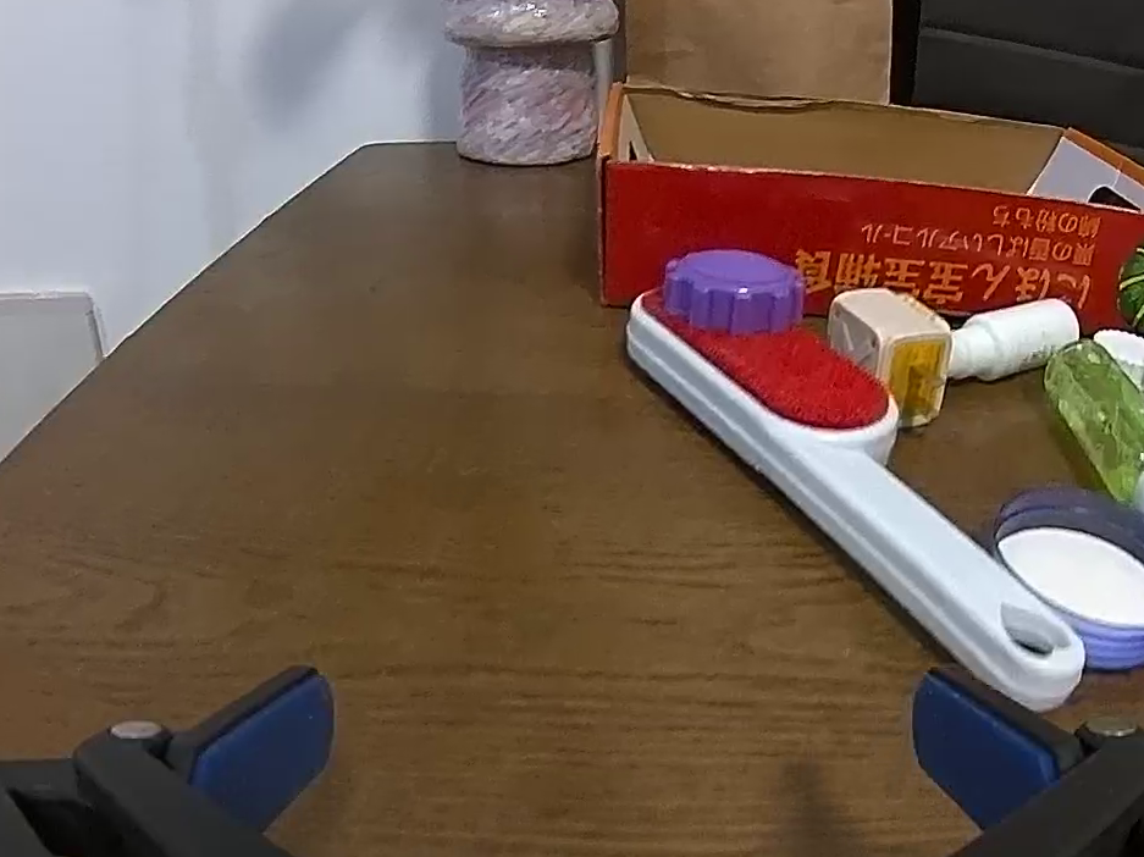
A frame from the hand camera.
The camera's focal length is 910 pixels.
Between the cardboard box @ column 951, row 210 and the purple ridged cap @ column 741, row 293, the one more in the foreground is the purple ridged cap.
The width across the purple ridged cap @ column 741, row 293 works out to 5 cm.
